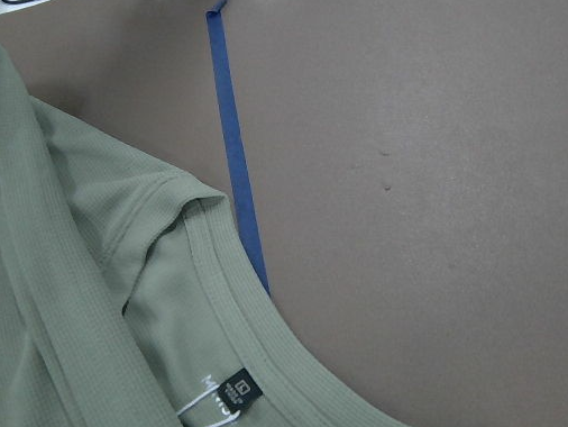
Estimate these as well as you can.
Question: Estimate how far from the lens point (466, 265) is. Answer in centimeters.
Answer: 24.1

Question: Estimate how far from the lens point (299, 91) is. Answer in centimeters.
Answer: 30.6

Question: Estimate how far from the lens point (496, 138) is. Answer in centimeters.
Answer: 27.1

